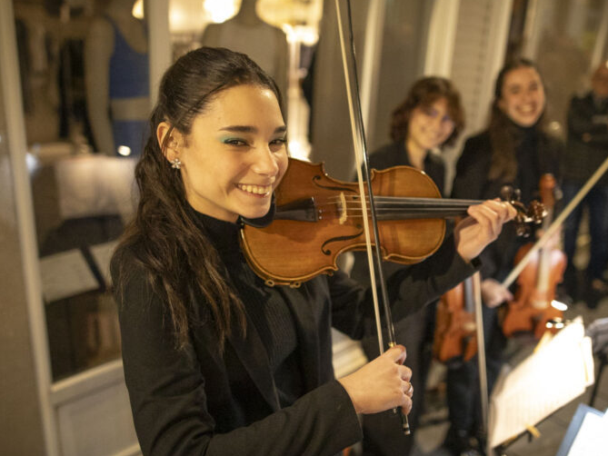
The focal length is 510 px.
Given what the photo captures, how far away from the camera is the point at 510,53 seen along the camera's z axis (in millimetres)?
4128

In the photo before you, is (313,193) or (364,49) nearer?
(313,193)

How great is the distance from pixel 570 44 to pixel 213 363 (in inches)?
221

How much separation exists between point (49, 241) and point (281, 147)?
132cm

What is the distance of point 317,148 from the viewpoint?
8.83ft

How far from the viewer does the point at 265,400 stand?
1077mm

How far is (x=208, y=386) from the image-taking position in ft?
3.38

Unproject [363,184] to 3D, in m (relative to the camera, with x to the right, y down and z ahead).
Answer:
(0.14, -0.10, 1.19)

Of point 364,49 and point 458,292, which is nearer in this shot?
point 458,292

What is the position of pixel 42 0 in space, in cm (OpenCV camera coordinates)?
(-87, -76, 182)

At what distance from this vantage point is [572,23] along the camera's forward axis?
5.06 metres

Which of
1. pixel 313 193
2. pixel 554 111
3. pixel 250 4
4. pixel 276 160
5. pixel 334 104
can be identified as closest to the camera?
pixel 276 160

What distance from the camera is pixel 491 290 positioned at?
2205mm

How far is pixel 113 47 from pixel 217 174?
4.29ft

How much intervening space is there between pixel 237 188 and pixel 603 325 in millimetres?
1228

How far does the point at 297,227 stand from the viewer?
47.8 inches

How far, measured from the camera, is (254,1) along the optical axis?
2.09 meters

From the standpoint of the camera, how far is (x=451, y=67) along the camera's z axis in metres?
3.35

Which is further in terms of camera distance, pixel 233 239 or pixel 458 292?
pixel 458 292

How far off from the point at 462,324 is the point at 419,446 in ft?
2.88

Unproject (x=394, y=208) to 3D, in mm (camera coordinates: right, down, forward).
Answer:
(243, -51, 1337)

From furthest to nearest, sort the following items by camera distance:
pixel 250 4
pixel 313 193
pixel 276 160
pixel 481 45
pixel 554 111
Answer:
pixel 554 111 → pixel 481 45 → pixel 250 4 → pixel 313 193 → pixel 276 160

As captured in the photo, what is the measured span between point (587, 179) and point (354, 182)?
320 centimetres
